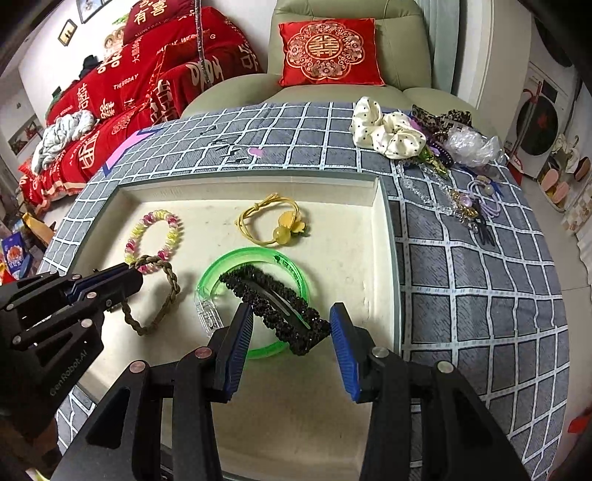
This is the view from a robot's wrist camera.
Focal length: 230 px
The spot at column 352, row 74 has a depth from the camera of 62.1 centimetres.
Ranking the spot at column 319, row 129 and the spot at column 358, row 302 by depth, the farther comes out as the spot at column 319, row 129.
The spot at column 296, row 218 has a depth from the camera of 17.9 centimetres.
The 3D distance between the spot at column 352, row 74 and the spot at column 425, row 219 comes to 77.6 centimetres.
The camera sees the spot at column 425, row 219 at a depth of 17.4 centimetres.
